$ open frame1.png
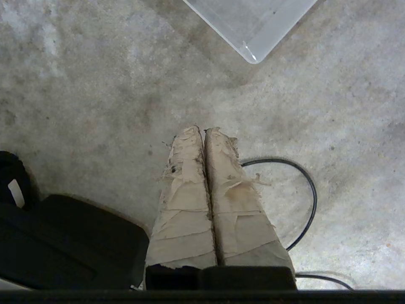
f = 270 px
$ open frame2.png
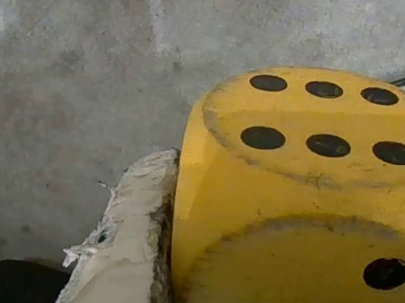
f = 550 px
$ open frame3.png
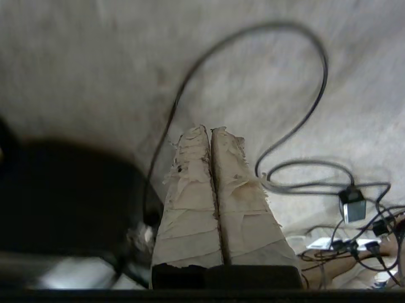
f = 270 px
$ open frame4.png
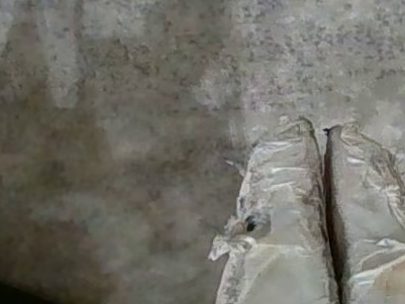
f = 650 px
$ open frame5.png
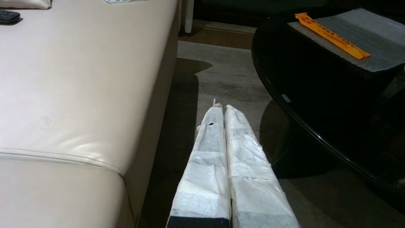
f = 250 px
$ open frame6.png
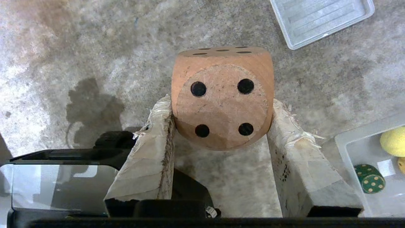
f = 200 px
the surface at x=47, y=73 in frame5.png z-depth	47.9 cm
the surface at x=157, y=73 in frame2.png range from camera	42.4 cm
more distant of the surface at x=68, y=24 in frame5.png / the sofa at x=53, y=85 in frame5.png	The surface at x=68, y=24 in frame5.png
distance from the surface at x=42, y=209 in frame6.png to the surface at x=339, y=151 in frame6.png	64.1 cm
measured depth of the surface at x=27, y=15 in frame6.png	58.5 cm
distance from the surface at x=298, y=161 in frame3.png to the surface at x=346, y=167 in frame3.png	11.7 cm
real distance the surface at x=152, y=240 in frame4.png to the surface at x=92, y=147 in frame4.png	8.1 cm
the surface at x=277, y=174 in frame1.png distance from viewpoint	47.4 cm
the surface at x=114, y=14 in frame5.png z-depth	67.3 cm
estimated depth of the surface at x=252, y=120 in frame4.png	43.0 cm
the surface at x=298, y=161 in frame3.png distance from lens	55.2 cm
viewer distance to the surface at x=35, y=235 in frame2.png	50.3 cm
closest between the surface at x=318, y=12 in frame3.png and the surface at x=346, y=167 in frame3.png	The surface at x=318, y=12 in frame3.png
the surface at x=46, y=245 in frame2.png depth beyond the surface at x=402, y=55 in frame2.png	11.1 cm
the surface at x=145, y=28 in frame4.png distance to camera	41.6 cm
